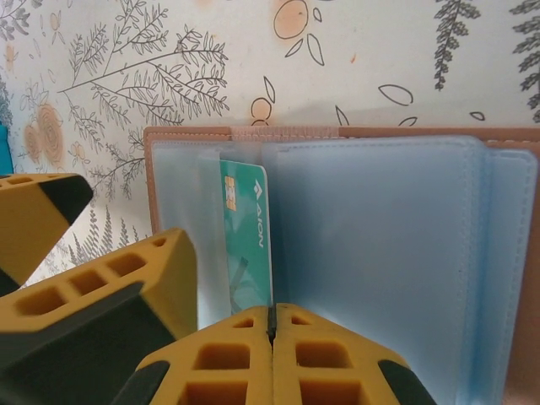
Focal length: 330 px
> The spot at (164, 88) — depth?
Seen from the camera, the spot at (164, 88) lies at a depth of 14.7 cm.
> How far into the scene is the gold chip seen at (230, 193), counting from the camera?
The camera sees the gold chip seen at (230, 193) at a depth of 11.4 cm.
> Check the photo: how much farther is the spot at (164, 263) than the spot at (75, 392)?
The extra depth of the spot at (164, 263) over the spot at (75, 392) is 2.1 cm.
